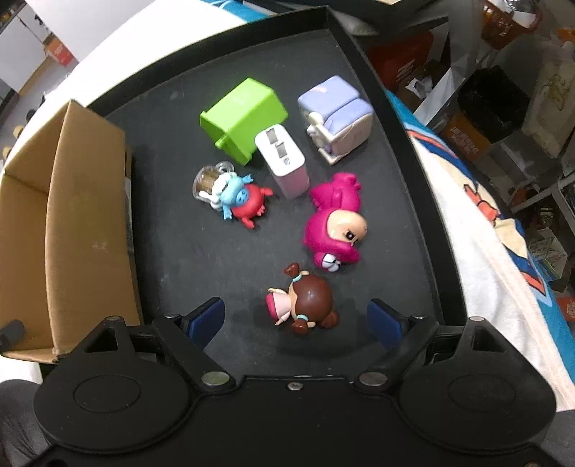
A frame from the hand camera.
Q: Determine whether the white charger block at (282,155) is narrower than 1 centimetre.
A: no
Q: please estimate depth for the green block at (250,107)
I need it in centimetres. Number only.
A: 17.3
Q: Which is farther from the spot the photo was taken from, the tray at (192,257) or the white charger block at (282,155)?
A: tray
